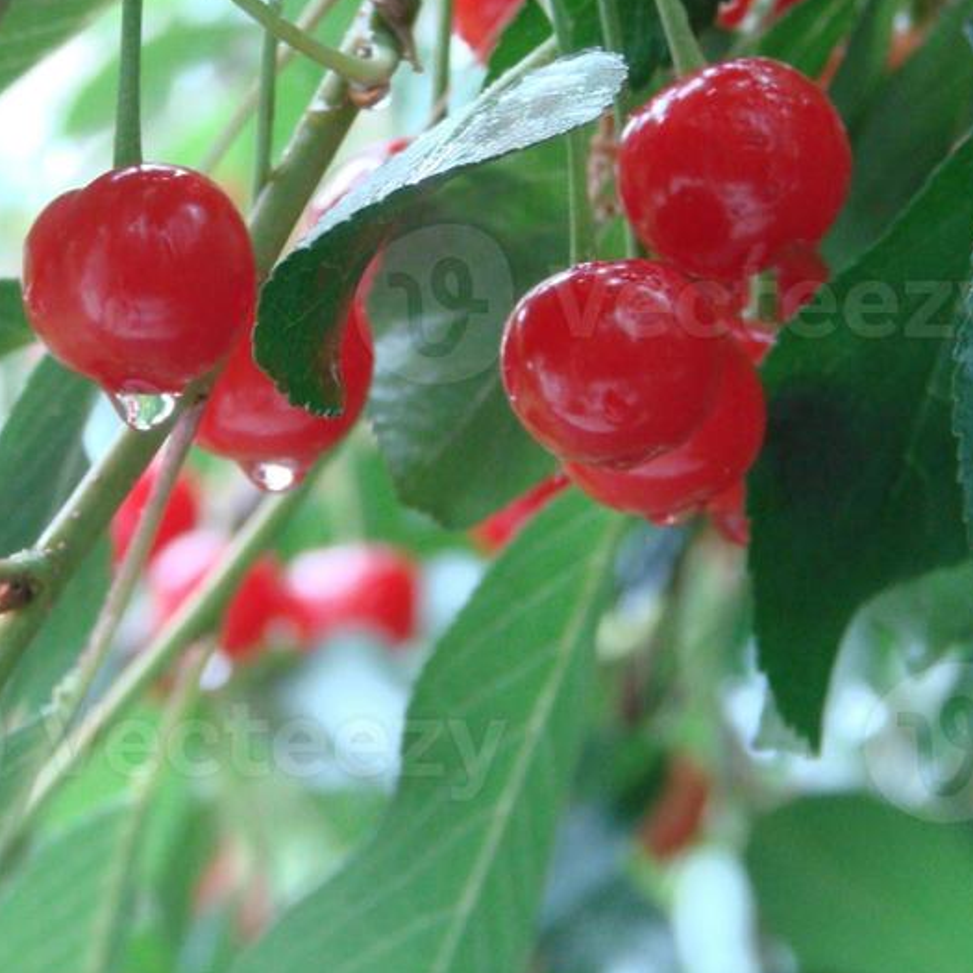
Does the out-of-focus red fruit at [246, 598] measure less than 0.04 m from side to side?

Yes.

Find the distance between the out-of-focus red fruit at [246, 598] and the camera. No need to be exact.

That's 45 cm.

